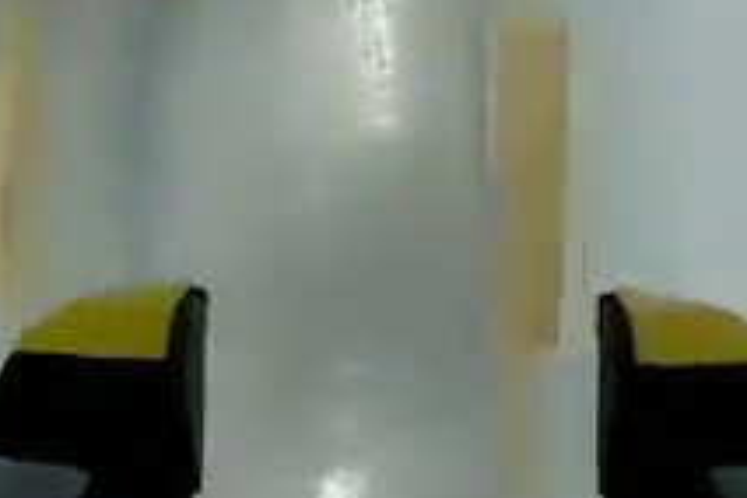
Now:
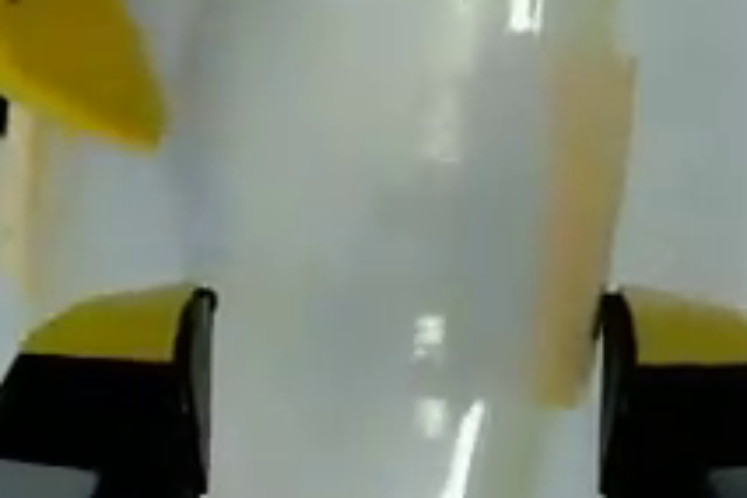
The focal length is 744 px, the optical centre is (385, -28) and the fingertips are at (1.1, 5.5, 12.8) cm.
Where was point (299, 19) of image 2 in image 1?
[255, 25]
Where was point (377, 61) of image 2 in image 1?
[331, 63]
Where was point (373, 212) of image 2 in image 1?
[336, 212]
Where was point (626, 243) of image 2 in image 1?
[573, 229]
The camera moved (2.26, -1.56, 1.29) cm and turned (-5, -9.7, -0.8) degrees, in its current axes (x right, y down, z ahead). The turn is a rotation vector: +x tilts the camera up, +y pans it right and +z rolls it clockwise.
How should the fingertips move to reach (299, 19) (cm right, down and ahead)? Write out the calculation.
In image 1: (255, 25)
Lens distortion: small
Corrected for the turn = (255, 25) rotated by (5, 9.7, 0.8) degrees = (382, -41)
Shift in x = 382 - 299 = 83 px
Pixels from centre = 382 - 385 = -3 px
Depth = (focal length * move right - pixels from centre * move ahead) / shift = (744 * 2.26 - (-3) * 1.29) / 83 = (1681.44 - (-3.87)) / 83 = 1685.31 / 83 = 20.3 cm
Right of the camera = (x - centre x) * depth / focal length = (299 - 385) * 20.3 / 744 = -2.3 cm
Down from the camera = (y - centre y) * depth / focal length = (19 - (-28)) * 20.3 / 744 = 1.3 cm
Offset = (right, down, depth) - fingertips = (-2.3, 1.3, 20.3) - (1.1, 5.5, 12.8) = (-3.4, -4.2, 7.5) cm
Between the fingers? no
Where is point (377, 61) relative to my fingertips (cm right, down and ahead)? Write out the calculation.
In image 1: (331, 63)
Lens distortion: small
Corrected for the turn = (331, 63) rotated by (5, 9.7, 0.8) degrees = (456, -2)
Shift in x = 456 - 377 = 79 px
Pixels from centre = 456 - 385 = 71 px
Depth = (focal length * move right - pixels from centre * move ahead) / shift = (744 * 2.26 - 71 * 1.29) / 79 = (1681.44 - 91.59) / 79 = 1589.85 / 79 = 20.1 cm
Right of the camera = (x - centre x) * depth / focal length = (377 - 385) * 20.1 / 744 = -0.2 cm
Down from the camera = (y - centre y) * depth / focal length = (61 - (-28)) * 20.1 / 744 = 2.4 cm
Offset = (right, down, depth) - fingertips = (-0.2, 2.4, 20.1) - (1.1, 5.5, 12.8) = (-1.3, -3.1, 7.3) cm
Between the fingers? no
